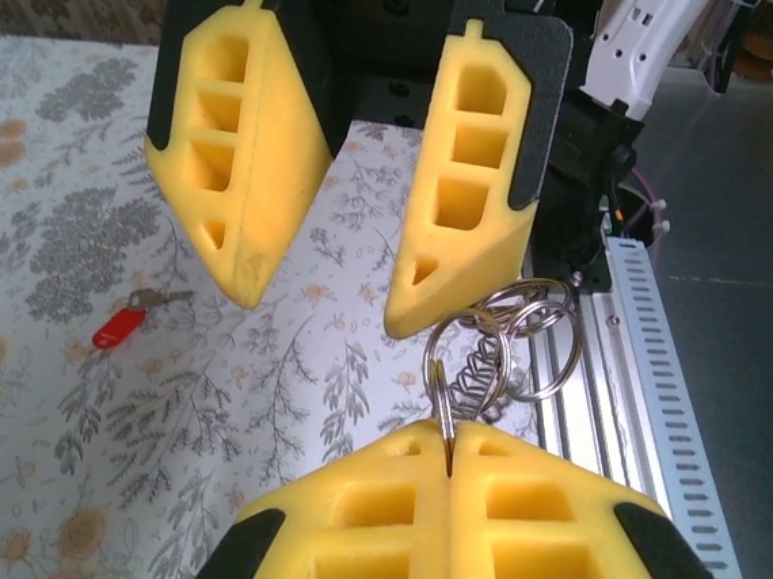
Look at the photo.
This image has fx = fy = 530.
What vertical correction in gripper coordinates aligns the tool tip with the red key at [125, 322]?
16.7 cm down
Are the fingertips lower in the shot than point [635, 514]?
No
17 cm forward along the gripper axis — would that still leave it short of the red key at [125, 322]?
Yes
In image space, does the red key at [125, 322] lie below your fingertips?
No
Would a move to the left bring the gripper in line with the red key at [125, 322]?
Yes
